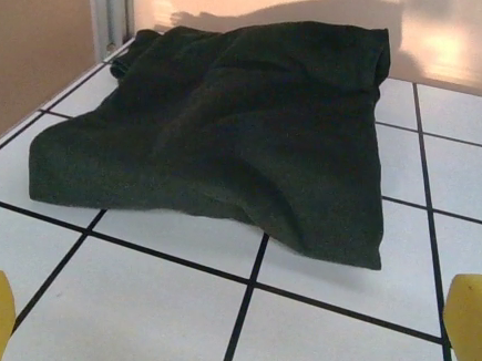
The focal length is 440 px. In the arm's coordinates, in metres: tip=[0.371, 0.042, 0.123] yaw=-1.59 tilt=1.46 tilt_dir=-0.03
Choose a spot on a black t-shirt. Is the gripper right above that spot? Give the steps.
Black t-shirt: at (225, 133)
Going straight down, the gripper lands: below the picture
Error right in the picture: about 0.005 m
Error up in the picture: about 0.162 m
Picture right, in the arm's axes = (cos(yaw), sin(yaw)) = (cos(-1.59), sin(-1.59)) = (-0.019, -1.000)
Picture up, in the arm's axes = (-sin(yaw), cos(yaw)) = (1.000, -0.019)
Move = error right * picture right + error up * picture up = 0.005 * (-0.019, -1.000) + 0.162 * (1.000, -0.019) = (0.162, -0.008) m
Target = tip + move = (0.371, 0.042) + (0.162, -0.008) = (0.533, 0.034) m
Length of the move = sqrt(0.162^2 + (-0.008)^2) = 0.162 m
Lined up (within 0.02 m)? 0.162 >= 0.02, so no
